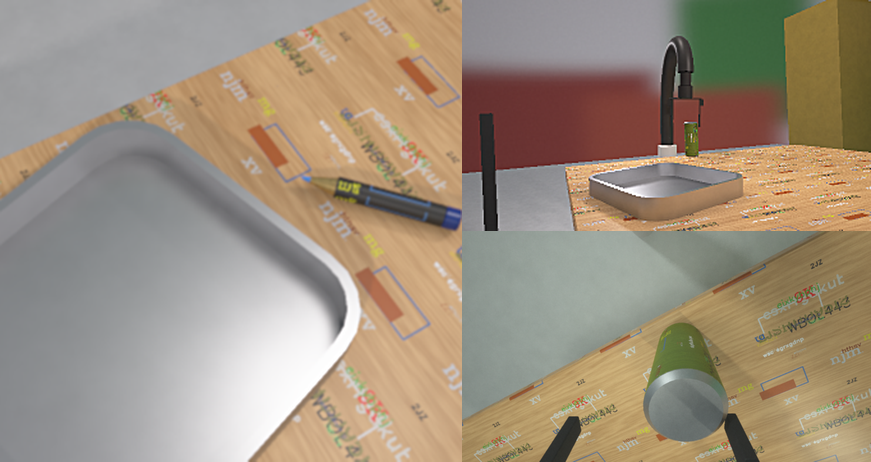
depth at the can @ (684, 387): 12.3 centimeters
depth reading for point (562, 255): 79.9 centimeters
point (814, 333) z distance from camera: 24.3 centimeters
point (633, 352) → the can @ (684, 387) length: 14.9 centimeters
dist point (509, 344) to point (562, 255): 46.6 centimeters
